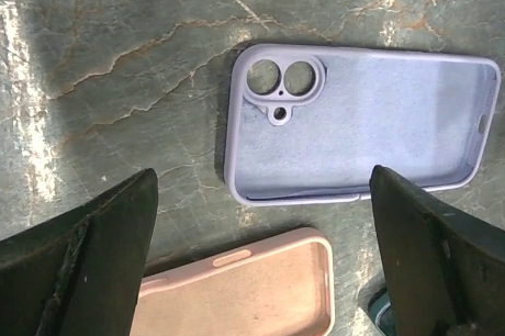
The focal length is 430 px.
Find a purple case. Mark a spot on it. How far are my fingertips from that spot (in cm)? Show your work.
Where the fingertips would meet: pixel (264, 180), depth ≈ 14.9 cm
Purple case: pixel (407, 112), depth ≈ 23.3 cm
Ahead = object depth − fingertip depth = 23.3 − 14.9 = 8.4 cm
Right of the fingertips ≈ 7.7 cm
Down from the fingertips ≈ -2.6 cm
Total distance = √(ahead² + right² + down²) = √(8.4² + 7.7² + (-2.6)²) = 11.7 cm
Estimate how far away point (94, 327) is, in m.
0.096
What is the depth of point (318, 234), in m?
0.226
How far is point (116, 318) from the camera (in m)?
0.110
